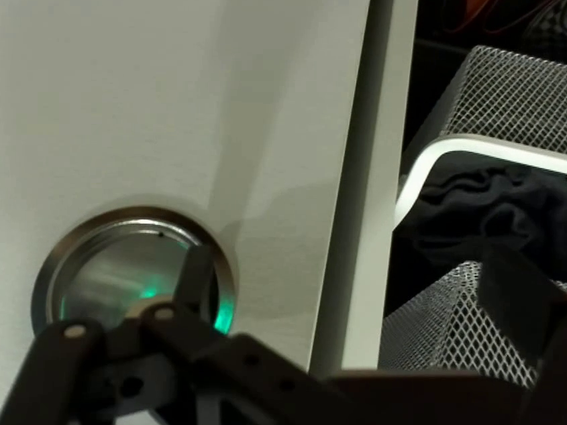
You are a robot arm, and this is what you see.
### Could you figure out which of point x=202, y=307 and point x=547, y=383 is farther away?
point x=202, y=307

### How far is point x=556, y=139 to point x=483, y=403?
roughly 0.313 m

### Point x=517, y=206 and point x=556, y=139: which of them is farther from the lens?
point x=517, y=206

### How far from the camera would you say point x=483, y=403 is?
roughly 0.091 m

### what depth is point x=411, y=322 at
roughly 0.385 m

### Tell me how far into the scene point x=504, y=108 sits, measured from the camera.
roughly 0.363 m

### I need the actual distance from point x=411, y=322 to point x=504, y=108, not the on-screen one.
roughly 0.172 m

